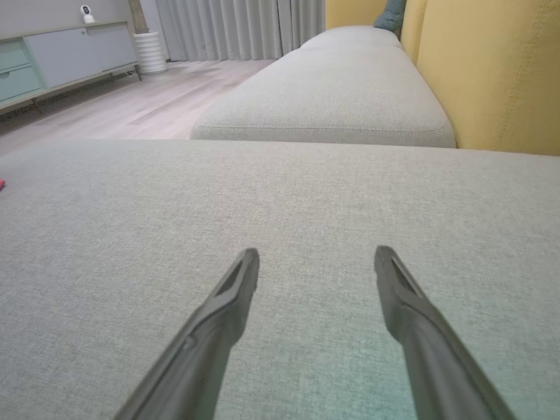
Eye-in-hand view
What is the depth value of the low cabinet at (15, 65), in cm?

194.3

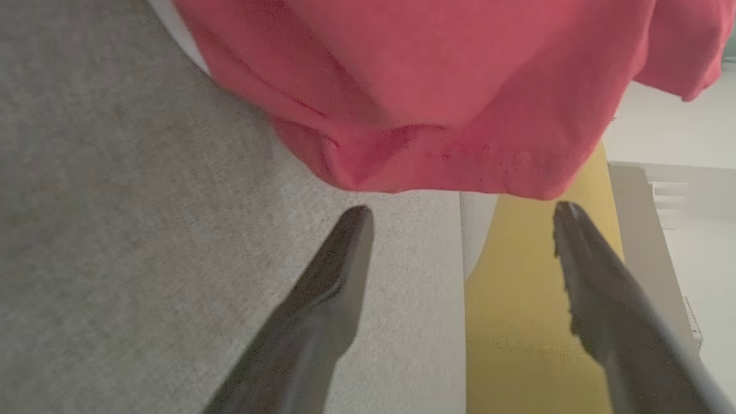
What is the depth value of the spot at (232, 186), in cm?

14.8

